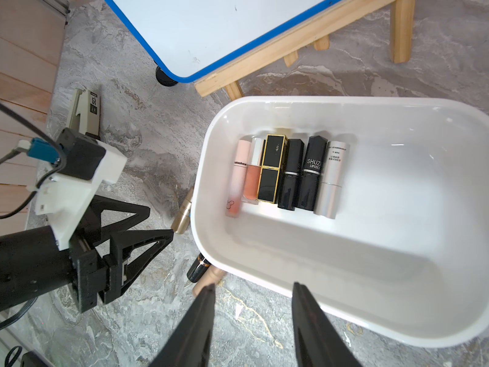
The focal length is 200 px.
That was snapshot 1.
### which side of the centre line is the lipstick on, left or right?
Right

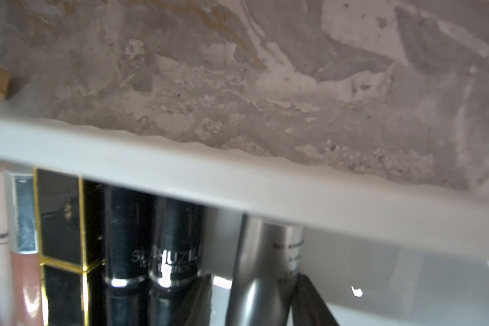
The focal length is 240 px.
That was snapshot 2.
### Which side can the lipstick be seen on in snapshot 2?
Left

